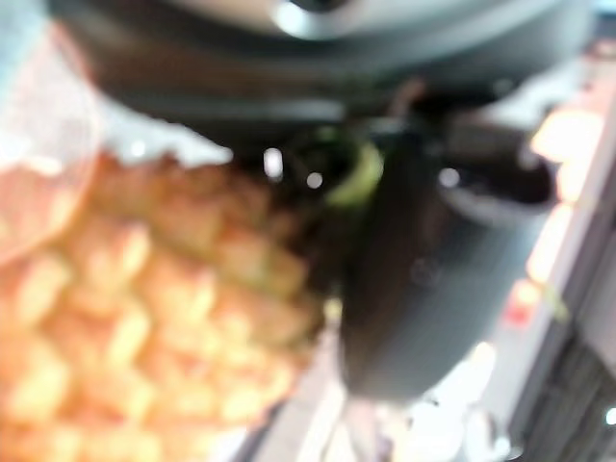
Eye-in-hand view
point <371, 228> depth estimate: 65 millimetres
point <43, 135> distance from viewpoint: 135 millimetres
point <468, 353> depth estimate: 63 millimetres
